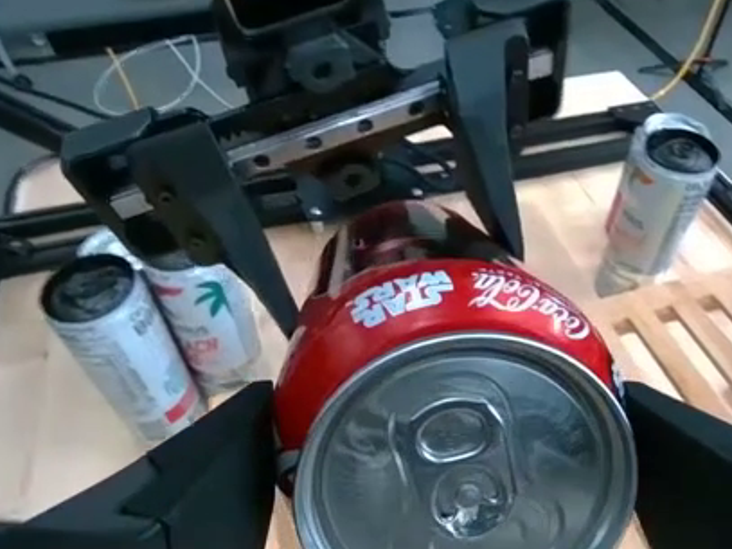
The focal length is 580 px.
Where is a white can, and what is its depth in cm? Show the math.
Position in the image: (101, 314)
Edges: (87, 373), (163, 322)
Span in pixels = sqrt((163 - 87)^2 + (373 - 322)^2) = 92 px
True span ≈ 5.5 cm
Distance = focal length * true span / span in pixels = 580 * 5.5 / 92 = 34.7 cm
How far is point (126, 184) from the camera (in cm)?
20.8
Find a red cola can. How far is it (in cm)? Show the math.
Position in the image: (454, 422)
Edges: (277, 414), (623, 414)
Span in pixels = 623 - 277 = 346 px
True span ≈ 5.4 cm
Distance = focal length * true span / span in pixels = 580 * 5.4 / 346 = 9.1 cm
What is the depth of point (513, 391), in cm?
9.0
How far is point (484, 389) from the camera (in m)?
0.089
